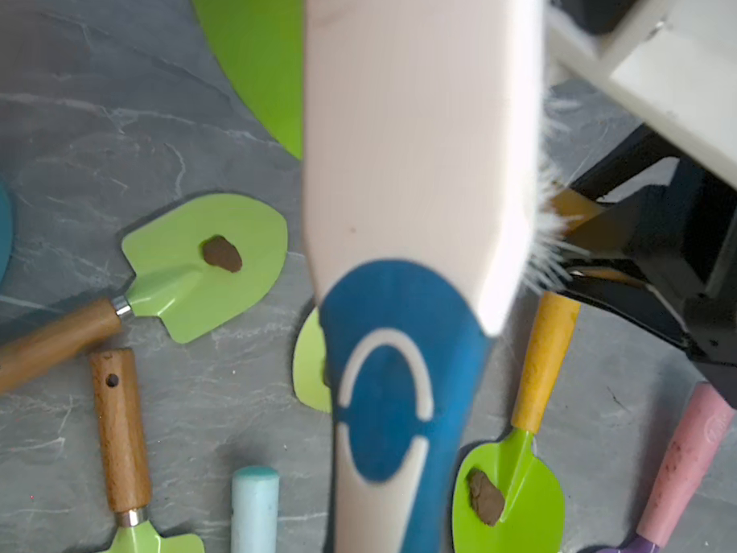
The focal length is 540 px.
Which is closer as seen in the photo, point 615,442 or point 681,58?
point 681,58

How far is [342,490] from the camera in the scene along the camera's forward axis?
0.194 feet

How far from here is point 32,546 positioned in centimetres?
28.1

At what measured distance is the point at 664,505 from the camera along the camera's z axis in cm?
32.9

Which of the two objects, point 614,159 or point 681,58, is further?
point 614,159

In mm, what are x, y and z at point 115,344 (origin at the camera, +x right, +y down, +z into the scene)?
(-150, 39, 318)

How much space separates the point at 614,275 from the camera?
19.2 centimetres

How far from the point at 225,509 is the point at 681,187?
0.27 metres

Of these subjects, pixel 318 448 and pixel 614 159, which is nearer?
pixel 614 159

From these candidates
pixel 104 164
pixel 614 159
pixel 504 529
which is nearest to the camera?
pixel 614 159

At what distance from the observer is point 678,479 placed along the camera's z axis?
32.9 cm

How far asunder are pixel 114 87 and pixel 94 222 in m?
0.09

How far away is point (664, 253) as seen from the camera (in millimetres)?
138

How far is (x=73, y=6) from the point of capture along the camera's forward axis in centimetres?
38.0

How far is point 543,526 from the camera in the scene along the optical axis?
1.063 feet

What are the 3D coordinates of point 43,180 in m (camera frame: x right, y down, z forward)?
(-0.203, -0.055, 0.340)

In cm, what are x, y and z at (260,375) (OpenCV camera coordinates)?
(-6.7, 5.7, 32.7)

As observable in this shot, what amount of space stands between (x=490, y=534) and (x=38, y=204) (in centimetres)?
33.4

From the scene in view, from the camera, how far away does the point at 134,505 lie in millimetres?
277

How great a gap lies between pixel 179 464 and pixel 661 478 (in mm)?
296

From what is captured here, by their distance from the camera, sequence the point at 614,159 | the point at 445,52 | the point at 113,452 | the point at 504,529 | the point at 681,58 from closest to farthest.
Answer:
the point at 445,52, the point at 681,58, the point at 614,159, the point at 113,452, the point at 504,529

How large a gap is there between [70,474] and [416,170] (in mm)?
314

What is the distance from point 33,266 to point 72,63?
134mm
